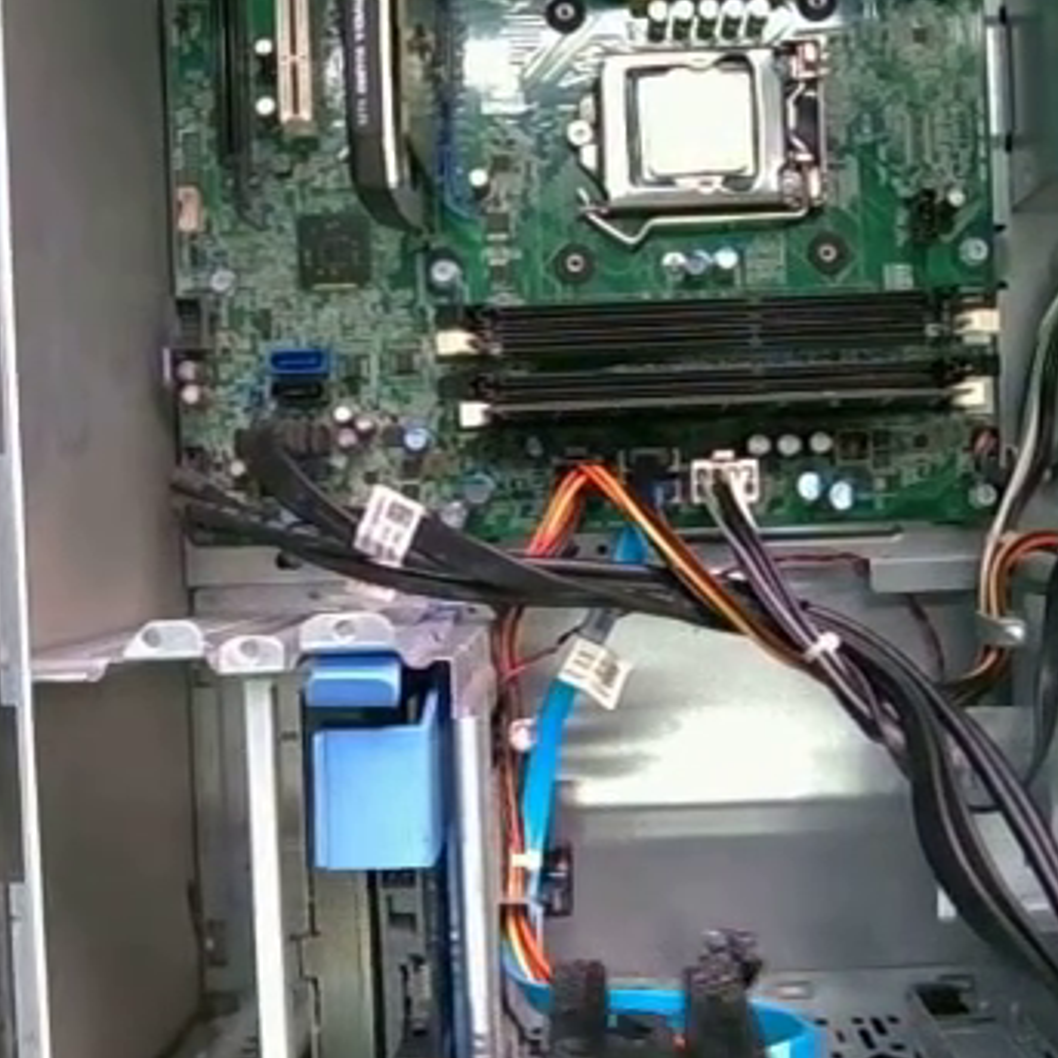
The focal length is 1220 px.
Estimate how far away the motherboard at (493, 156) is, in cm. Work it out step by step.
Physical size ≈ 24.3 cm
Endpoints: (175, 164), (986, 144)
Size in the image = √((986 - 175)² + (164 - 144)²) = 811 px
Distance = focal length · physical size / size in the image = 1220 · 24.3 / 811 = 36.6 cm
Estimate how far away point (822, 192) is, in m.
0.360
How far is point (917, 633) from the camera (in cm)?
37.8
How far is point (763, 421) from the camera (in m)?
0.359
